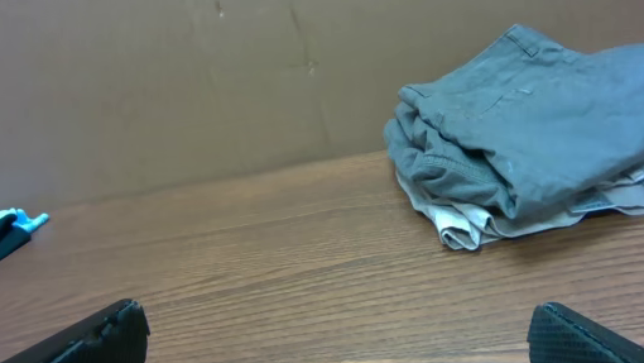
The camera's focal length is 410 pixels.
[request] Distance of the point at (278, 85) relative to the point at (503, 116), in inches? A rough figure will do. Leave out the unit.
[reply] 13
[request] which one closer to camera, the point at (503, 116) or the point at (278, 85)?
[reply] point at (503, 116)
[request] How far from the camera would you say the point at (436, 318) is, in inches? A rough figure will do. Leave out the unit.
[reply] 13
[request] Which is the far one, the point at (330, 149) or the point at (471, 20)?
[reply] point at (330, 149)
